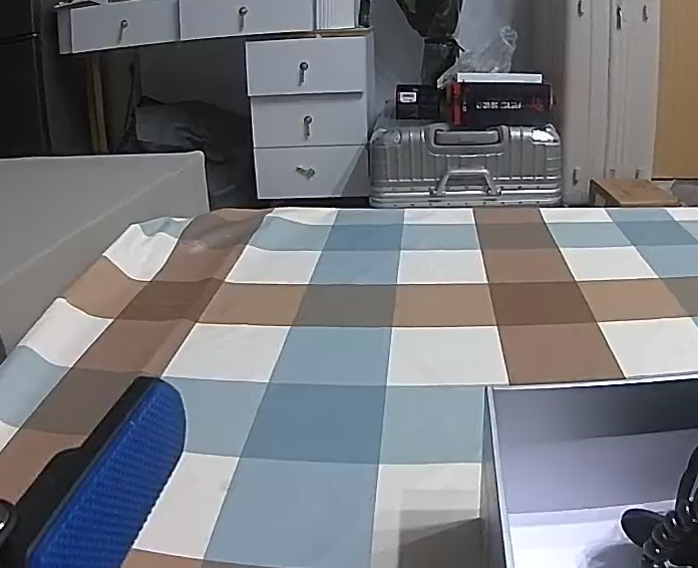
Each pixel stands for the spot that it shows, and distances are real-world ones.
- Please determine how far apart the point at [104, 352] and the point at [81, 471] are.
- ~11.9in
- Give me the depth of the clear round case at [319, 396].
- I can't find the clear round case in this picture.
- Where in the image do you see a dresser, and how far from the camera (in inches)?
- [284, 85], 64.7in
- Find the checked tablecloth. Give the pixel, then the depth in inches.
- [365, 327], 14.8in
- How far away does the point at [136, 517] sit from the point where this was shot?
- ~3.6in
